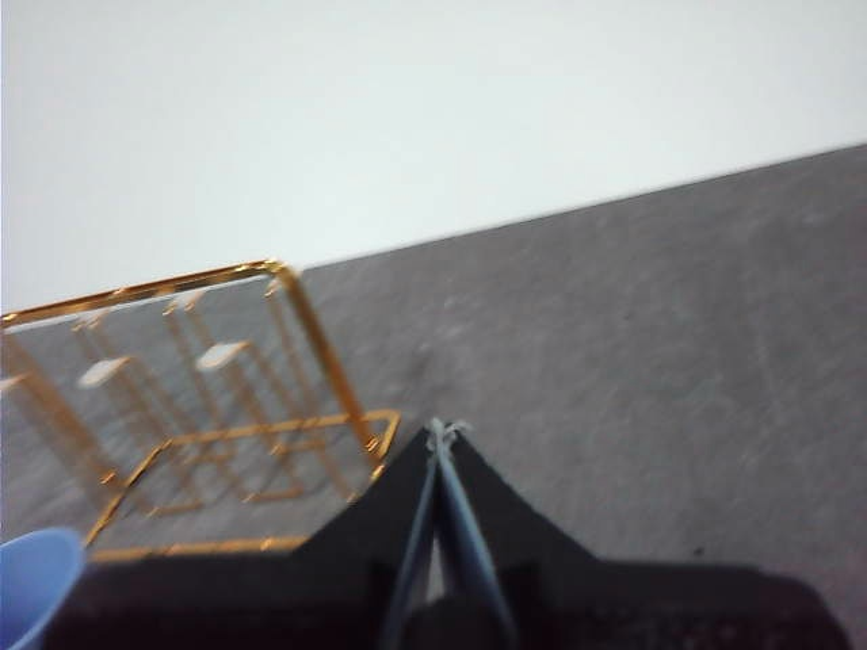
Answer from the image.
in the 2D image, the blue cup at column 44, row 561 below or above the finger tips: below
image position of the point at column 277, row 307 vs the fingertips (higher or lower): higher
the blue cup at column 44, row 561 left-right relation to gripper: left
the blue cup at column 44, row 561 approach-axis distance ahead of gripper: 5.1 inches
